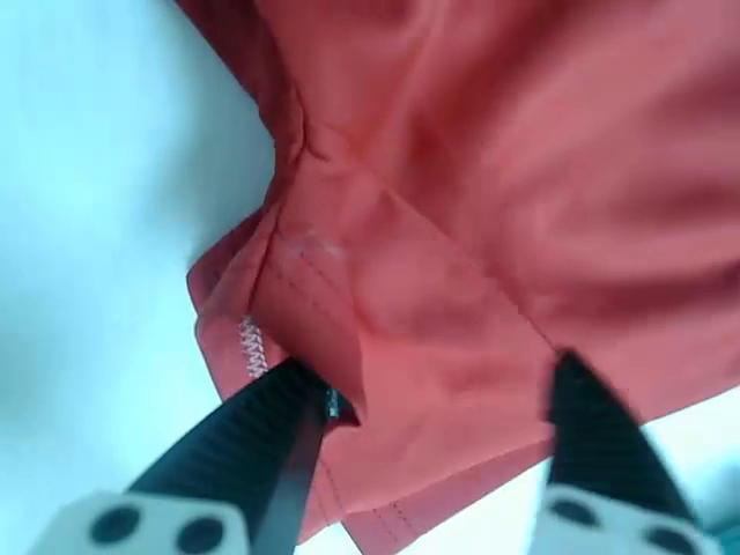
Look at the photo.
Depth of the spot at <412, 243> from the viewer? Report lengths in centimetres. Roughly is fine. I'd say 14 centimetres.
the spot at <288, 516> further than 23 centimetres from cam Nope.
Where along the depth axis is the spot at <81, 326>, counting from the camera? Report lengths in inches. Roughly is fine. 6 inches.
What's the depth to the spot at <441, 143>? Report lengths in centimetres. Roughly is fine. It's 14 centimetres away.
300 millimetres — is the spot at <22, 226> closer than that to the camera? Yep.
